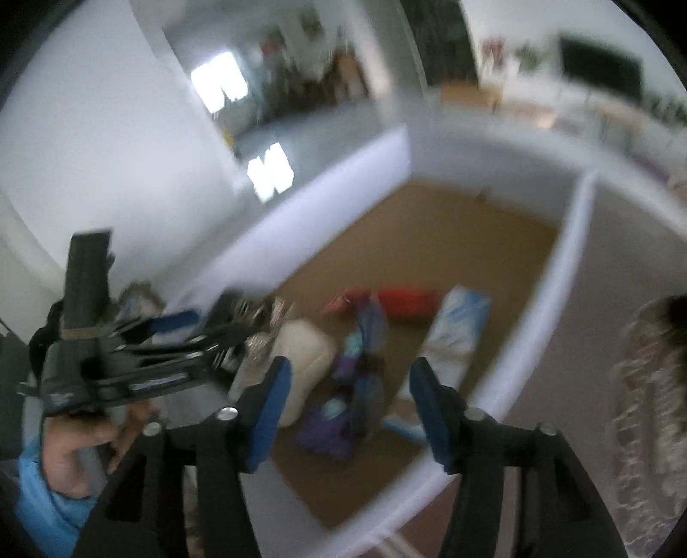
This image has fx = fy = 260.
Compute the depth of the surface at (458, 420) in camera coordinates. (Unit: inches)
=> 3.0 in
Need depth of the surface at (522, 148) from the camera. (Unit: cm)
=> 26.0 cm
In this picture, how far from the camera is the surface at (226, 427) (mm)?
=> 77 mm
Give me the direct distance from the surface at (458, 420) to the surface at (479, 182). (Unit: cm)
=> 39.4 cm
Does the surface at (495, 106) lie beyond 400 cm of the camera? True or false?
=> false
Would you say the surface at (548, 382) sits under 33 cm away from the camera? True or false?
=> true
